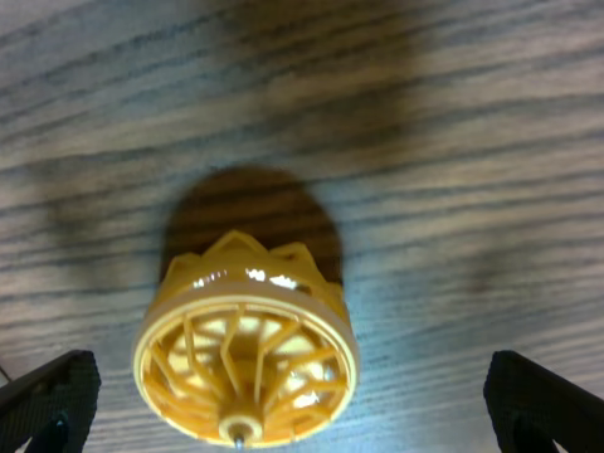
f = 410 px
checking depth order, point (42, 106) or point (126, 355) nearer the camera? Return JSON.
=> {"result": "point (42, 106)"}
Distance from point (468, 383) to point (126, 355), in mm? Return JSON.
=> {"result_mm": 105}
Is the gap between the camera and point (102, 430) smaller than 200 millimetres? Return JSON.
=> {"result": true}
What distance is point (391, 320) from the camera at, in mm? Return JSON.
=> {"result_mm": 116}
